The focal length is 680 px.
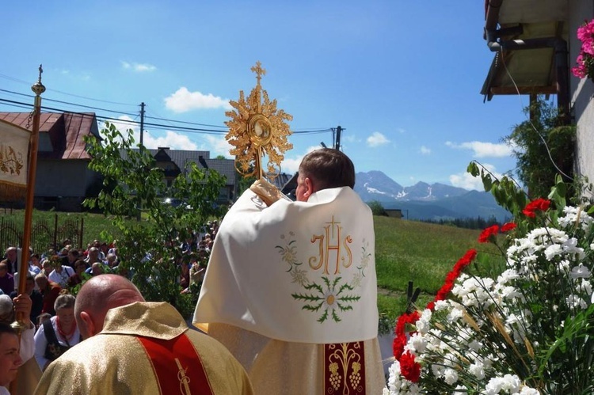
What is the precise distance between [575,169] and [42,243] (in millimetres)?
17240

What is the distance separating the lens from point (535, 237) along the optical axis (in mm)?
2096

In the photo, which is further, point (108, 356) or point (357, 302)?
point (357, 302)

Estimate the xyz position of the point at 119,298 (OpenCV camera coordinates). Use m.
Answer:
(-0.62, 0.35, 2.37)

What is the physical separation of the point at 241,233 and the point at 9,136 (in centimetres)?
154

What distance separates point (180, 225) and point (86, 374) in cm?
562

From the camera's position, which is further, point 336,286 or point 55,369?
point 336,286

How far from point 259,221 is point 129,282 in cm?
174

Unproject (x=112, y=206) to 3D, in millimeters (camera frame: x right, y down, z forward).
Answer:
(-2041, 105, 7539)

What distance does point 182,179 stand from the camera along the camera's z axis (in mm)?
7723

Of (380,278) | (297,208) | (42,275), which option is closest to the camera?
(297,208)

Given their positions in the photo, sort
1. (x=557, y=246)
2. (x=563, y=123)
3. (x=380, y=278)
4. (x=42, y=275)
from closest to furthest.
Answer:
(x=557, y=246) < (x=563, y=123) < (x=42, y=275) < (x=380, y=278)

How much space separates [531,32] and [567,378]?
9.21 m

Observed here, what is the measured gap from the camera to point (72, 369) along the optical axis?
2.11m

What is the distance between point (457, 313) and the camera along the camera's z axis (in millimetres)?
2111

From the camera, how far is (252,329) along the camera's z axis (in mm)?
4062

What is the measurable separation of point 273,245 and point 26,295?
152cm

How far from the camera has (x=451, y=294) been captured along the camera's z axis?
7.45ft

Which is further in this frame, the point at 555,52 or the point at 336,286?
the point at 555,52

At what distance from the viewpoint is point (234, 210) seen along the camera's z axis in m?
4.36

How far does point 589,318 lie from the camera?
5.96ft

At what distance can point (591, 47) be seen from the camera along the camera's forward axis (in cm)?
578

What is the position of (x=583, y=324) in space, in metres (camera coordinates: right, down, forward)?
(0.74, 0.33, 1.76)
